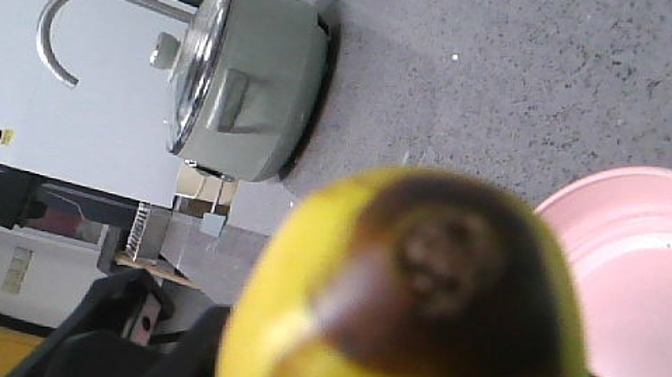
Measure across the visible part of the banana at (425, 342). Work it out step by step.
Real size ≈ 3.6 cm
Opposite edges: (222, 342), (581, 342)
Apparent size = 581 - 222 = 359 px
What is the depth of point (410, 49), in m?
0.627
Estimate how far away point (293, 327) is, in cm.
6.5
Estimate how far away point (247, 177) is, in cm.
87.3
